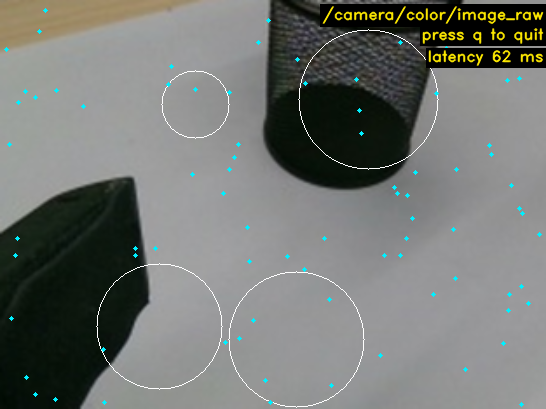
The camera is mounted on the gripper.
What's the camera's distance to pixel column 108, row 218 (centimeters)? 8.5
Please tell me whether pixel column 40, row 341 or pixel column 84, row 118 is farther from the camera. pixel column 84, row 118
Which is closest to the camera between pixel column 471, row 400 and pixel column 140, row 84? pixel column 471, row 400
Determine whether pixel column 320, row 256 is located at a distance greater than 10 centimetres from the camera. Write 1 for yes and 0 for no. 1
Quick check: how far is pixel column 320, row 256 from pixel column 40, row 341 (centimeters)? 18.7
